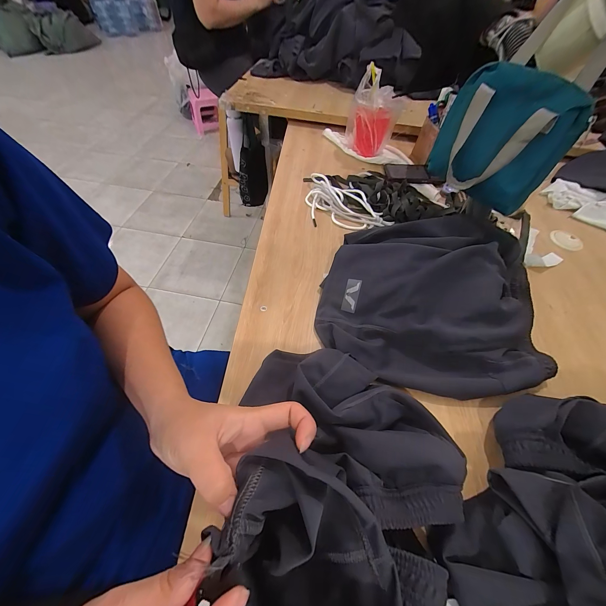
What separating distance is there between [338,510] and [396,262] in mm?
353

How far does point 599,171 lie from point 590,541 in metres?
0.948

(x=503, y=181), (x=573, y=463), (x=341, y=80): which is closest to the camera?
(x=573, y=463)

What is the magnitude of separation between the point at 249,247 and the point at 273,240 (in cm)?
109.3

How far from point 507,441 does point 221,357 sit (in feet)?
1.479

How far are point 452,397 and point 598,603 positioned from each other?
0.677ft

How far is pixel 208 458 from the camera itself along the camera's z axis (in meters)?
0.183

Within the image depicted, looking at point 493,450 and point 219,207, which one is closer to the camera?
point 493,450

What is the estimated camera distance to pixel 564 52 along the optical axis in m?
0.381

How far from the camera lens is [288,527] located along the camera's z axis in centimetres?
19.9

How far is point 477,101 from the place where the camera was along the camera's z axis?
1.373 feet

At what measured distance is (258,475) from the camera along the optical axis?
0.187 meters

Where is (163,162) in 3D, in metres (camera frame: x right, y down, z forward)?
(-1.125, -1.131, 2.143)

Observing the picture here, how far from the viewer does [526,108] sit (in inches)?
15.37

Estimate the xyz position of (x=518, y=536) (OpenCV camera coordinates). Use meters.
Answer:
(0.214, 0.231, 0.263)

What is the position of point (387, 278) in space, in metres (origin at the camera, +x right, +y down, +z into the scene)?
(0.140, -0.041, 0.442)

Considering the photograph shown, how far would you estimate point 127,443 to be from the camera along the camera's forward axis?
27.0 centimetres

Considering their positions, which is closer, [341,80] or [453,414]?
[453,414]

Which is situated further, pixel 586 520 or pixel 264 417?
pixel 586 520

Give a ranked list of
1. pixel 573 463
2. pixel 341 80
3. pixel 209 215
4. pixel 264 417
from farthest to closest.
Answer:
pixel 209 215 > pixel 341 80 > pixel 573 463 > pixel 264 417

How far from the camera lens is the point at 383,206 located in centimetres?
61.9

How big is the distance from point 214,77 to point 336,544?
1.437 meters

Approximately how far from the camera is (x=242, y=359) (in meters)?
0.416
